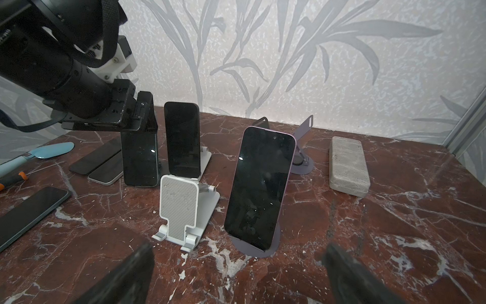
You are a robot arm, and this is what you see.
### If the black phone located at [264, 164] tows the grey stone block located at [348, 169] behind it, which way is the pair heading in the image, left or right?
Left.

### If the grey stone block located at [348, 169] were pushed to the left in the image, would it end up nearer the photo's centre?
Yes.

### If the lens is focused on the black phone located at [264, 164], should I tell the photographer to turn the focus farther or nearer to sharpen the grey stone block located at [348, 169]?
Farther.

